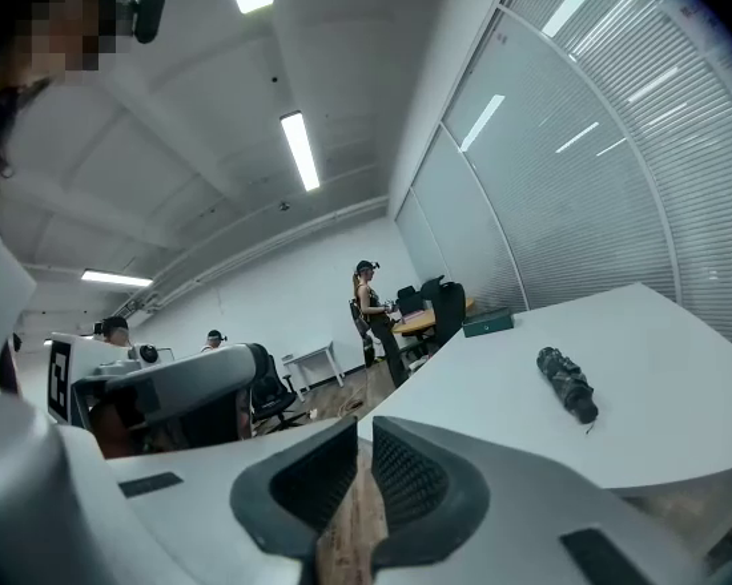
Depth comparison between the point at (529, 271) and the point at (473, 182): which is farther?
The point at (473, 182)
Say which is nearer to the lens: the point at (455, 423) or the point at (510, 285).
The point at (455, 423)
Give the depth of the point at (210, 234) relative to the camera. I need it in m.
3.29 m
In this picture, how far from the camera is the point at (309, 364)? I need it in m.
3.26 m
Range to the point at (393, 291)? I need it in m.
3.52 m
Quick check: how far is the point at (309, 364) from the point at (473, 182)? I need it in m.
3.38 m
